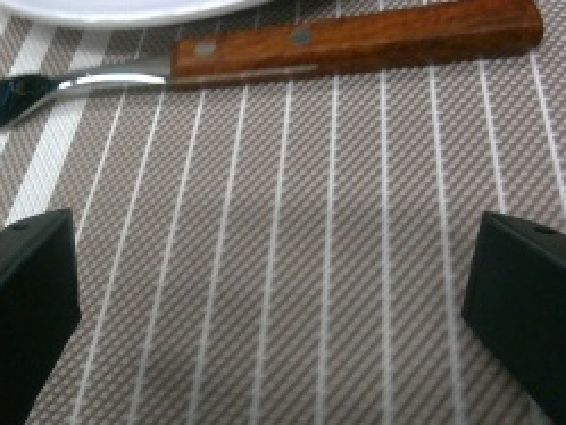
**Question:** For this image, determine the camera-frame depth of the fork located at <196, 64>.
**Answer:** 13.7 centimetres.

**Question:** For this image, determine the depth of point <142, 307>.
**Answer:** 11.2 centimetres.

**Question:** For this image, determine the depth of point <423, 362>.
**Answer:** 10.1 centimetres.

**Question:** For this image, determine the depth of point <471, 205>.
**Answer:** 11.8 centimetres.

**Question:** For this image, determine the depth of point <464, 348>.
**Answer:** 10.2 centimetres.

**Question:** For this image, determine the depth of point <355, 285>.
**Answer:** 11.1 centimetres.

